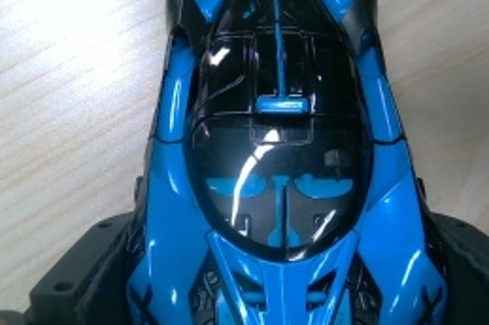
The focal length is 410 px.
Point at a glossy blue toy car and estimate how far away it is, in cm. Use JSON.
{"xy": [286, 284], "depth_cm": 7.4}
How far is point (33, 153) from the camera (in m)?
0.13
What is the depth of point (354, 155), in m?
0.08
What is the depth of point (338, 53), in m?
0.09
